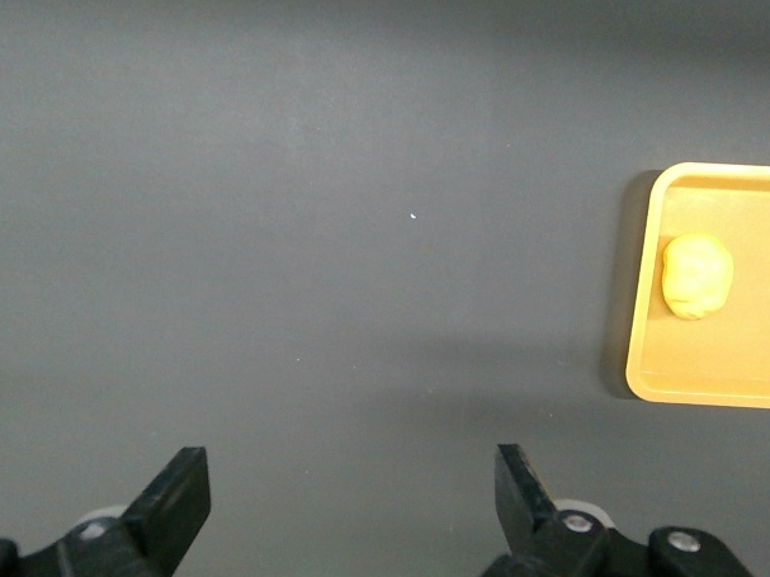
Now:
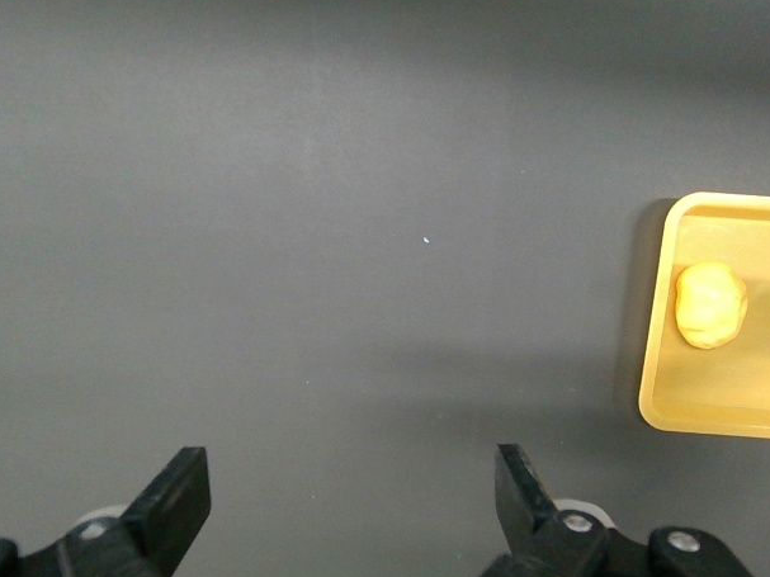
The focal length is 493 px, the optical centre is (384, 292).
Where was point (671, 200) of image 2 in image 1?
[657, 172]
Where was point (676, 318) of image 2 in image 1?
[663, 290]
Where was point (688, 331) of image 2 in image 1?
[674, 302]
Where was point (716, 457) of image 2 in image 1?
[704, 427]
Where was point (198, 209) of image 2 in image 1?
[185, 189]
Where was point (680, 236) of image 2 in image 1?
[666, 207]
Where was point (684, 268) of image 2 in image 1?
[670, 239]
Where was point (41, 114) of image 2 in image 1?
[26, 96]
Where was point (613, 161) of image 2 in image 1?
[598, 133]
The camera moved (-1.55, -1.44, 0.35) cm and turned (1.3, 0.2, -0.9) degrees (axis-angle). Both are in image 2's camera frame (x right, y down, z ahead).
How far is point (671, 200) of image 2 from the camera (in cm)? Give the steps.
In image 1: (657, 172)
Lens distortion: small
Corrected for the turn = (657, 172) rotated by (-1.3, -0.2, 0.9) degrees = (655, 188)
Shift in x = 655 - 671 = -16 px
Pixels from centre = 655 - 384 = 271 px
Depth = (focal length * move right - pixels from centre * move ahead) / shift = (493 * (-1.55) - 271 * 0.35) / (-16) = (-764.15 - 94.85) / (-16) = -859 / (-16) = 53.7 cm
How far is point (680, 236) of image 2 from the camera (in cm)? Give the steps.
In image 1: (666, 207)
Lens distortion: small
Corrected for the turn = (666, 207) rotated by (-1.3, -0.2, 0.9) degrees = (664, 223)
Shift in x = 664 - 680 = -16 px
Pixels from centre = 664 - 384 = 280 px
Depth = (focal length * move right - pixels from centre * move ahead) / shift = (493 * (-1.55) - 280 * 0.35) / (-16) = (-764.15 - 98) / (-16) = -862.15 / (-16) = 53.9 cm
